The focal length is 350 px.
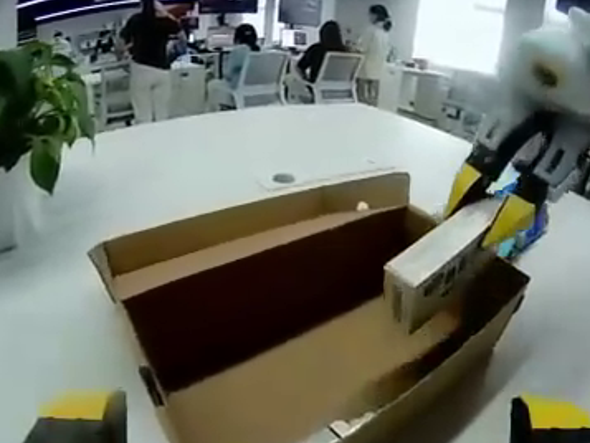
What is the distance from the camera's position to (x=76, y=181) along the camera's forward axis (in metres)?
0.597

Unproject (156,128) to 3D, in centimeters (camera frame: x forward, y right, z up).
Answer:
(90.3, -39.2, 26.3)

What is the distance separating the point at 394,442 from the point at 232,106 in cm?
273.1

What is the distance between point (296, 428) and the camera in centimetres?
22.1

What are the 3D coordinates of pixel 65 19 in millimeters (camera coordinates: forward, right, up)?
(4292, -4037, 3519)

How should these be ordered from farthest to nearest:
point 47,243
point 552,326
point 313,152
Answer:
point 313,152 > point 47,243 > point 552,326

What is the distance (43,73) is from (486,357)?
653 mm

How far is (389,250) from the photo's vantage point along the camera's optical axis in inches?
14.08

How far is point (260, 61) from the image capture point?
2.447m

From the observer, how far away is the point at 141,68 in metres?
2.316

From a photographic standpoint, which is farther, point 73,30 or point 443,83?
point 73,30

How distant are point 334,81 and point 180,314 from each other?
299.7 centimetres

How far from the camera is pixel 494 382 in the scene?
253 mm

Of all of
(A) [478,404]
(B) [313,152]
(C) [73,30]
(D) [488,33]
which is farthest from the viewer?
(C) [73,30]

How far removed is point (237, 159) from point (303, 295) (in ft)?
1.469

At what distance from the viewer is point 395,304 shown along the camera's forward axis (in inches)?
8.54

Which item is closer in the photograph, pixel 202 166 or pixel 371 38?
pixel 202 166

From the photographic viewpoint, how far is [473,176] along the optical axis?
0.781ft

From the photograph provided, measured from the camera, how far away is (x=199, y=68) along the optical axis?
272.2cm

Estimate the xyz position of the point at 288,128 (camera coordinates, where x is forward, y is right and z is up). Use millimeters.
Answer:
(918, -20, 251)

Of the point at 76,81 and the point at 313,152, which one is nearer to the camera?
the point at 76,81

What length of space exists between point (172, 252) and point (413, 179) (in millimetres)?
478

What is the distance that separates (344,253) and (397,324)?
0.087 m
